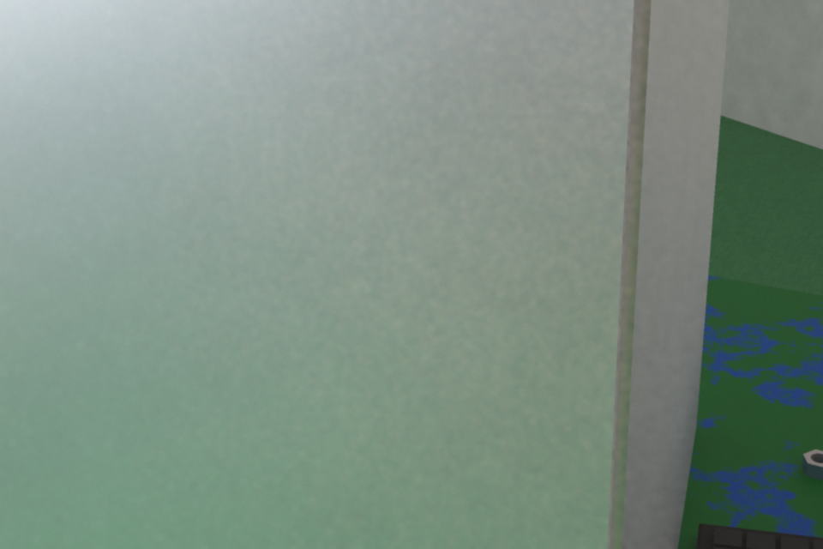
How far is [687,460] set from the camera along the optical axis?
83.6 centimetres

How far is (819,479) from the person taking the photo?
0.882m

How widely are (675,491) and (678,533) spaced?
0.110 metres

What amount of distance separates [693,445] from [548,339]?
57.9cm

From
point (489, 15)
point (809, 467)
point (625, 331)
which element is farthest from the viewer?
point (809, 467)

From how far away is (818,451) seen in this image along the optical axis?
89.5 centimetres

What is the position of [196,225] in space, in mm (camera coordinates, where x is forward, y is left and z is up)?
(383, 61, 14)

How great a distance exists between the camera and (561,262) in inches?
14.10

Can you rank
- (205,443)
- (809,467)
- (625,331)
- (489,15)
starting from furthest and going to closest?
(809,467) > (205,443) > (625,331) > (489,15)

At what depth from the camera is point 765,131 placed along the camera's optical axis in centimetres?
384.6

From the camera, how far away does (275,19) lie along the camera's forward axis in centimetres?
35.1

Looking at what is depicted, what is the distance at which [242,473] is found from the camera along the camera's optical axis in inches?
16.34

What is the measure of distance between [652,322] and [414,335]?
3.79 inches

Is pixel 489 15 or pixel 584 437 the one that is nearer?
pixel 489 15

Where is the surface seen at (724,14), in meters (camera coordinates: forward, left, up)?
(0.774, -0.179, 0.149)

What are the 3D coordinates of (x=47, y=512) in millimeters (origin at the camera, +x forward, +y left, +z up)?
(443, 119, -78)

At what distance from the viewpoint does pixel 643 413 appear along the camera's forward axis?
0.433 meters

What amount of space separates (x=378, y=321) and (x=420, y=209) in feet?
0.122

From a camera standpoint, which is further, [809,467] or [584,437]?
[809,467]

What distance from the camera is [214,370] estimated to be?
0.402m

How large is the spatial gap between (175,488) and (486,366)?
0.374 ft

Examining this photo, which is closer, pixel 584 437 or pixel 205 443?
pixel 584 437

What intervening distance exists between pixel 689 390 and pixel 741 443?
0.559 ft
